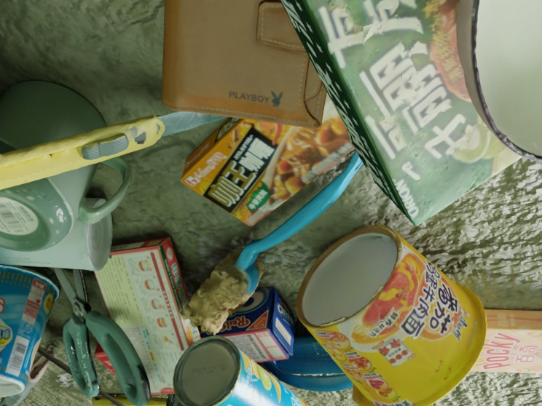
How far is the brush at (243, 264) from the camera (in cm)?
56.6
